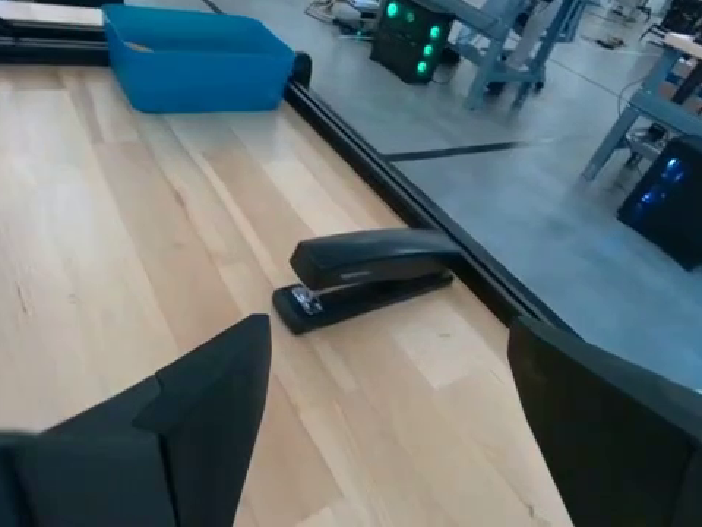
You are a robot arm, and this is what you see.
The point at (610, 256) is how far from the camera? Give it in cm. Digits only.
228.0
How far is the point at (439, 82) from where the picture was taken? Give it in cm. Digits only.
355.9
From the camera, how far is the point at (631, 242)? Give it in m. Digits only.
2.461
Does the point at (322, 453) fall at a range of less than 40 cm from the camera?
yep
